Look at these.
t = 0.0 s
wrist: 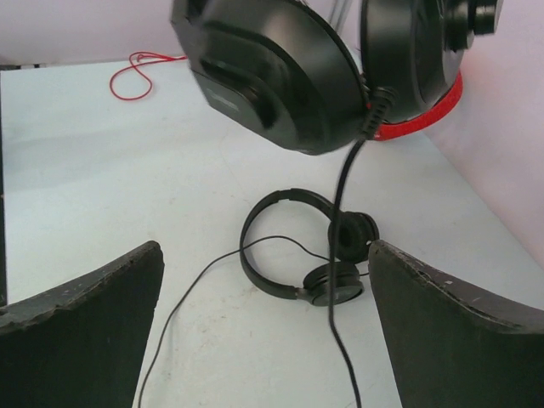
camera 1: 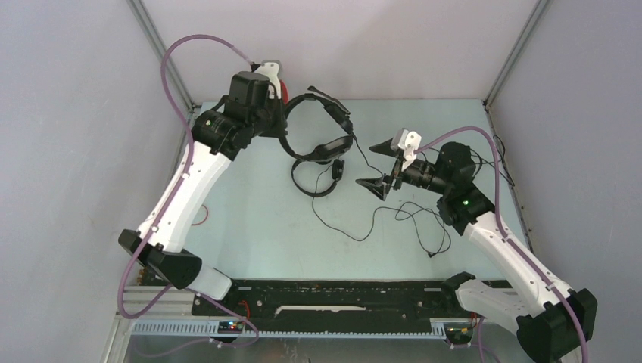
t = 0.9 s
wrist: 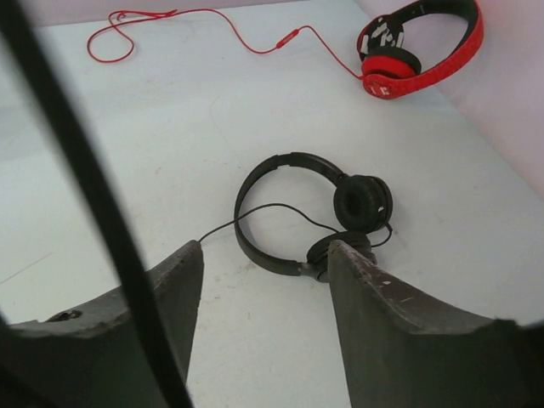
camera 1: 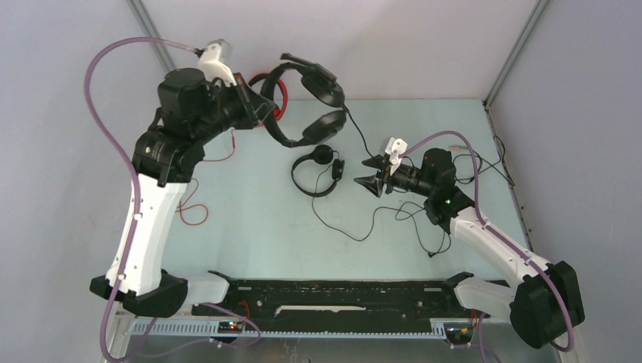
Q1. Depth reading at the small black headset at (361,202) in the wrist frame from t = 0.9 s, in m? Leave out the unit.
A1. 0.410

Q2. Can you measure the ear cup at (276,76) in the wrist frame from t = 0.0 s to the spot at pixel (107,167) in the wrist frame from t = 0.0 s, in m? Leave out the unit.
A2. 0.459

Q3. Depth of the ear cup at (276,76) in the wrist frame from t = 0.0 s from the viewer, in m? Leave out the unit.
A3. 0.138

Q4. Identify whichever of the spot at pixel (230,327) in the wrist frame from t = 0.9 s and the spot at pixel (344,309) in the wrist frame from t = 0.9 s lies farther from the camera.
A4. spot at pixel (230,327) in the wrist frame from t = 0.9 s

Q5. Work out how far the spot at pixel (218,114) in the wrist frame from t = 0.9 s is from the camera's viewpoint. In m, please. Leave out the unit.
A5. 0.527

